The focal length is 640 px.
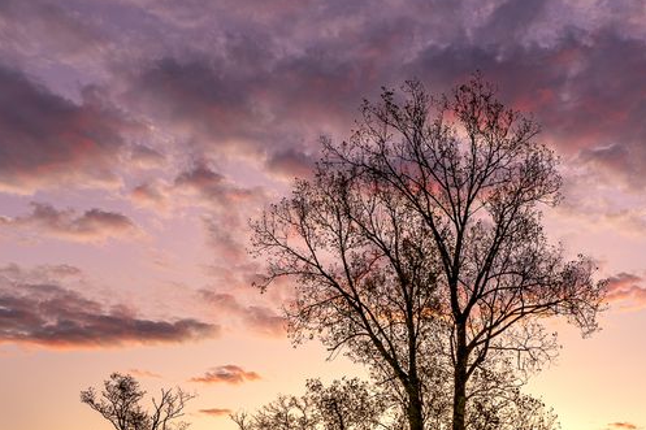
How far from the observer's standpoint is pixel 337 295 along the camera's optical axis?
29.4m

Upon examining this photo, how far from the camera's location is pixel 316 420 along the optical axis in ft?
130

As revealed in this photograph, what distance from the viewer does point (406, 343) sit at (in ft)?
92.1

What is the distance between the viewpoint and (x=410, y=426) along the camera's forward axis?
26835 millimetres

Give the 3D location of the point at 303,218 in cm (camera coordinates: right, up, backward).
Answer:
(-70, -38, -3048)

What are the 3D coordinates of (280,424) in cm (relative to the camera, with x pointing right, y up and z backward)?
(-257, -1382, -4115)

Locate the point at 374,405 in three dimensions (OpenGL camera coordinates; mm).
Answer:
(2499, -8898, -28497)

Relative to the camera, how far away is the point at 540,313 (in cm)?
2666

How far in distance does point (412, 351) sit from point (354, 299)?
12.0 feet

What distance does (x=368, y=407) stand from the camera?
2881 cm

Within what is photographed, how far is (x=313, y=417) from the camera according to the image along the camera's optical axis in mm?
39872

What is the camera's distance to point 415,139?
29.8 m

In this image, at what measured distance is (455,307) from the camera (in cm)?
2749

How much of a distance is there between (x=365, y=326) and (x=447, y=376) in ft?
14.1

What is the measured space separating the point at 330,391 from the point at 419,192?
12.0m
